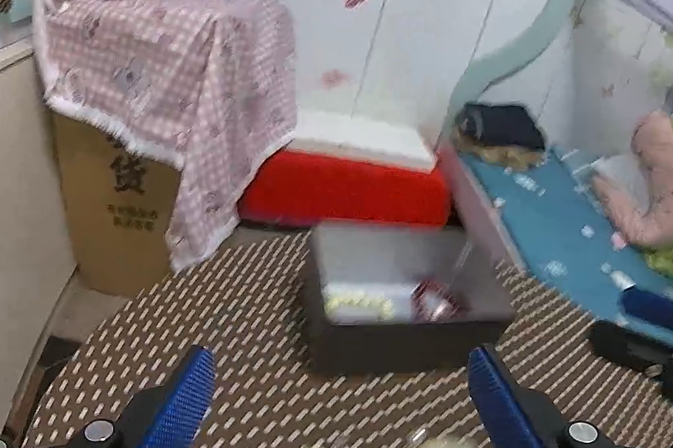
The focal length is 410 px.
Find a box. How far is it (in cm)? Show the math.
Position in the image: (387, 263)
Edge pixels: (408, 227), (408, 372)
Apparent span = 372 - 227 = 145 px
Physical span ~ 11.5 cm
Distance from the camera = focal length * physical span / apparent span = 410 * 11.5 / 145 = 32.5 cm
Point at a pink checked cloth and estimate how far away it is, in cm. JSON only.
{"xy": [180, 65], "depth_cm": 68.9}
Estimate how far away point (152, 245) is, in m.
1.02
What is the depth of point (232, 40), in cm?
75.8
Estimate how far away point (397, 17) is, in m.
1.35
